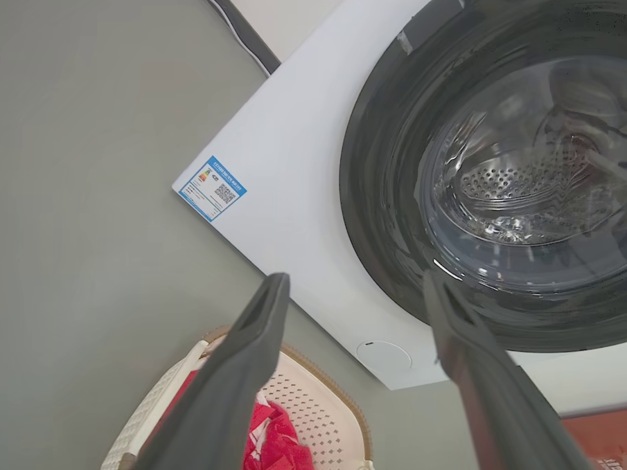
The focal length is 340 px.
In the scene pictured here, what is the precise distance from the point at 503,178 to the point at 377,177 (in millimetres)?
165

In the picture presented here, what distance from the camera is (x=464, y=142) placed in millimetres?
385

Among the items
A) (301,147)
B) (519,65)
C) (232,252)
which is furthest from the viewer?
(232,252)

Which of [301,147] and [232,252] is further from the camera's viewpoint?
[232,252]

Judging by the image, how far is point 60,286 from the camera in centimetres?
41.2

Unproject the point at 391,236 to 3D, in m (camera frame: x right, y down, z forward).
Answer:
(0.102, 0.002, 0.435)

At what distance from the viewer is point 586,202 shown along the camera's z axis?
378mm

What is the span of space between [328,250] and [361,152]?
176 millimetres

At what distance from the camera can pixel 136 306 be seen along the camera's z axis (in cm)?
46.1

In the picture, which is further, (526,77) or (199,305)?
(199,305)

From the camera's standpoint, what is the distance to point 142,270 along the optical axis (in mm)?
488

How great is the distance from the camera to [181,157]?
0.629 m

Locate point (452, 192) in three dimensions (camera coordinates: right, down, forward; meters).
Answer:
(0.183, -0.057, 0.430)

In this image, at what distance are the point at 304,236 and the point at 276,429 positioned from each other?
27.4cm

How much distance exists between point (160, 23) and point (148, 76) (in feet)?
0.595

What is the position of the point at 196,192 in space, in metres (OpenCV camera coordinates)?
(-0.167, -0.061, 0.527)

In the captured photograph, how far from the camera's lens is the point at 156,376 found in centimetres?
43.5

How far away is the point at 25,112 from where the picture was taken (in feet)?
1.570

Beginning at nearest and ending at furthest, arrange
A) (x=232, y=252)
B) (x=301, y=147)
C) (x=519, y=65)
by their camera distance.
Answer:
(x=519, y=65)
(x=301, y=147)
(x=232, y=252)

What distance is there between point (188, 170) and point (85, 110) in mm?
181

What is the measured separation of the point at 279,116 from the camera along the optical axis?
42.0cm

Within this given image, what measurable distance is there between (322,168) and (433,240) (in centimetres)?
17.8
